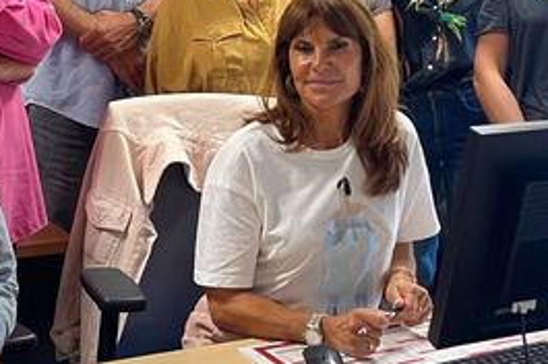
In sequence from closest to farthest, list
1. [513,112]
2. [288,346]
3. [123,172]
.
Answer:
[288,346] → [123,172] → [513,112]

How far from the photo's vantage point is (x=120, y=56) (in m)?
3.10

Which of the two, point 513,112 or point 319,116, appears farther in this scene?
point 513,112

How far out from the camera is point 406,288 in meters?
2.17

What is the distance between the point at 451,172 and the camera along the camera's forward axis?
316cm

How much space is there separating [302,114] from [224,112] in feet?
1.04

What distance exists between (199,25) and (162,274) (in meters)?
0.71

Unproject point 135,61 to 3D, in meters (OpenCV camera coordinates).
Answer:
(-0.38, -0.33, 3.13)

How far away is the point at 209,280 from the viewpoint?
2.12 m

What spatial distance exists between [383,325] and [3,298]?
643 millimetres

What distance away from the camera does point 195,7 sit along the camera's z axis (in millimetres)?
2847

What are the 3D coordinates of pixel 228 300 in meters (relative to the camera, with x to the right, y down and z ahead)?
(-0.08, 0.21, 2.12)

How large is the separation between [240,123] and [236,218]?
393 mm

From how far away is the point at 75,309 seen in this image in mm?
2677

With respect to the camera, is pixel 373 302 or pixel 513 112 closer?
pixel 373 302

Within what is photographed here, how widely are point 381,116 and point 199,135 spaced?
43cm

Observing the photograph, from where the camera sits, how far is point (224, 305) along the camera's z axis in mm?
2122

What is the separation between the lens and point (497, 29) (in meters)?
2.98

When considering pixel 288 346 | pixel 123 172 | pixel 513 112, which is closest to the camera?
pixel 288 346

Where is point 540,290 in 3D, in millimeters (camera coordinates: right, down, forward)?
(368, 149, 1680)

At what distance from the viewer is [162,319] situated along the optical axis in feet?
7.95

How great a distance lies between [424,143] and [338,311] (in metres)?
1.10
